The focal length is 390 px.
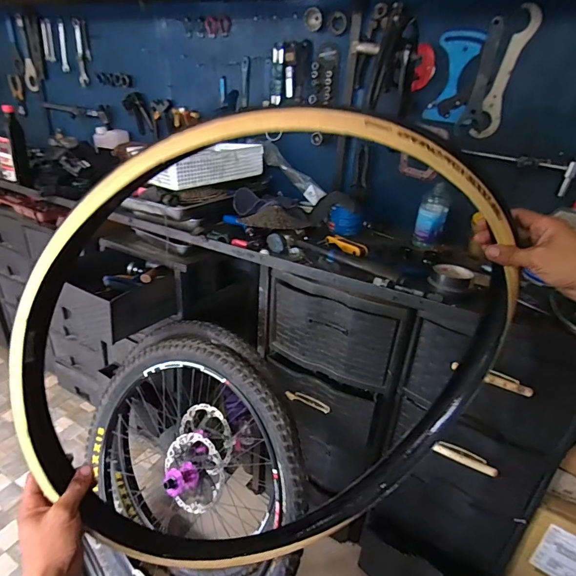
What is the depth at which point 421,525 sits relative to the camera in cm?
95.5

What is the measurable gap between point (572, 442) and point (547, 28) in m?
0.876

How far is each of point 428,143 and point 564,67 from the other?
733 mm

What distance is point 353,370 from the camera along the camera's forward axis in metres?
0.914

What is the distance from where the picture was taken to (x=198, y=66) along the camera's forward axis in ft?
4.147

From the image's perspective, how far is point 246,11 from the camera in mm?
1130

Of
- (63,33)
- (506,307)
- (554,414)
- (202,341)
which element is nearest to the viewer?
(506,307)

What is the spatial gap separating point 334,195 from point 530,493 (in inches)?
33.80

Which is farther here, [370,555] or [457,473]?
[370,555]

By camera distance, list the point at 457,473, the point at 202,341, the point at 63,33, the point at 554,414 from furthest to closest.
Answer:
the point at 63,33
the point at 202,341
the point at 457,473
the point at 554,414

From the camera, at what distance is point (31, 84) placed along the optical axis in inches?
64.34

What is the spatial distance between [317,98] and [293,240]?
17.83 inches

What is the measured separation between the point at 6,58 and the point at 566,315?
2203mm

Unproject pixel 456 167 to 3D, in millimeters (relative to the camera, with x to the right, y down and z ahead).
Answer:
(187, -134, 428)

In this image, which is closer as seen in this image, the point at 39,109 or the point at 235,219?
the point at 235,219

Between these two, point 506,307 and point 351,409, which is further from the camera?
point 351,409

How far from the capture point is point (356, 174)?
3.763ft

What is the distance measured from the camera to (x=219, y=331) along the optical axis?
1033 mm

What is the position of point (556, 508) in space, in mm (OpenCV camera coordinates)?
(567, 467, 815)

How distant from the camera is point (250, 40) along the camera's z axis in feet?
3.793

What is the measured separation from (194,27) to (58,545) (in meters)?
1.369

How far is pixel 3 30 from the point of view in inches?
62.31

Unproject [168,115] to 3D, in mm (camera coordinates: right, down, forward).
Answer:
(-429, -616, 1380)
